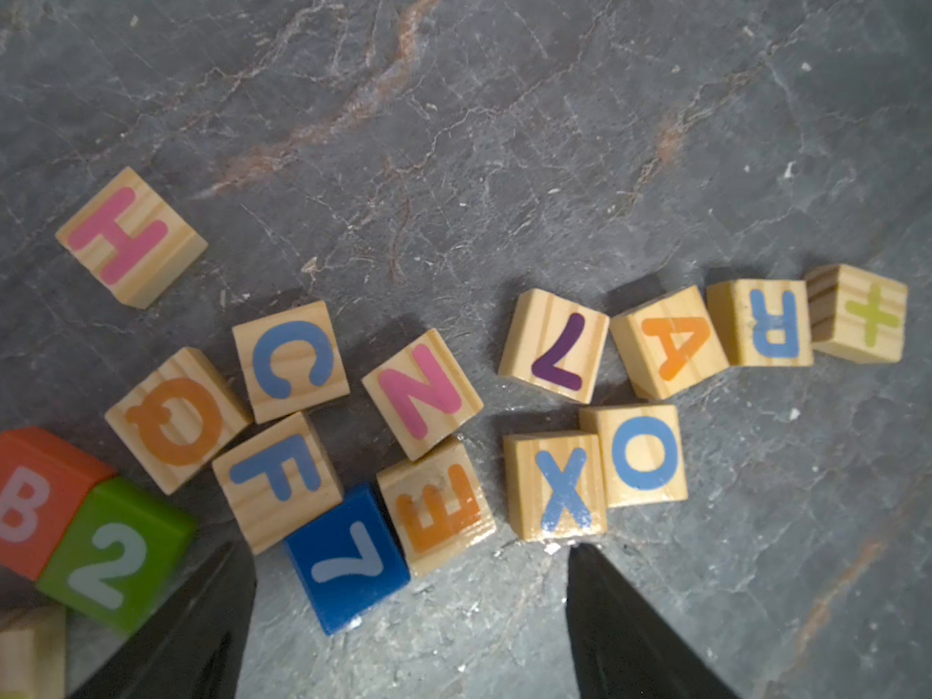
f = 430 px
If we only count the gripper's forward direction, how far is the block located at 127,236 from the fingertips?
about 69 millimetres
How far is the yellow plus located at 871,311 beyond where the jaws currently end, along the gripper axis?
about 86 millimetres
In the gripper frame, what is the left/right and up/down move toward the yellow plus located at 871,311?
right 177 millimetres and up 18 millimetres
Is the block located at 127,236 to your left, gripper-wise? Return a boolean.
true
Fingertips to the cube located at 183,413: how far?
about 79 millimetres
